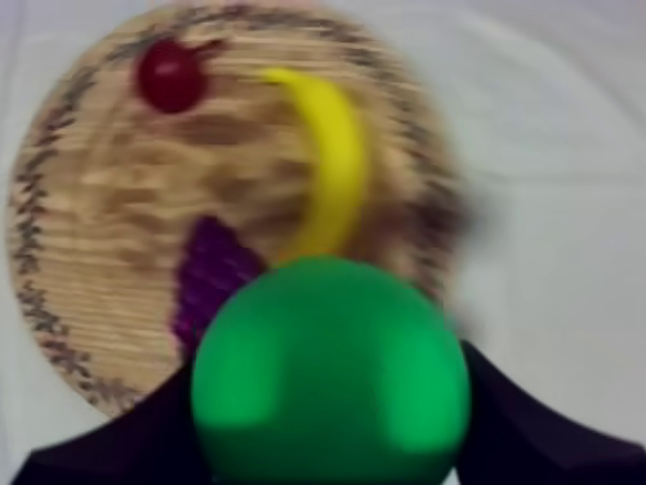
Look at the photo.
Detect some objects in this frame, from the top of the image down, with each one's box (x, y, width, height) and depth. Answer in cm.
round woven placemat: [8, 4, 452, 411]; 29.3 cm
red cherry: [137, 39, 85, 75]; 27.3 cm
yellow banana: [262, 68, 107, 198]; 28.4 cm
purple grape bunch: [173, 217, 93, 142]; 26.2 cm

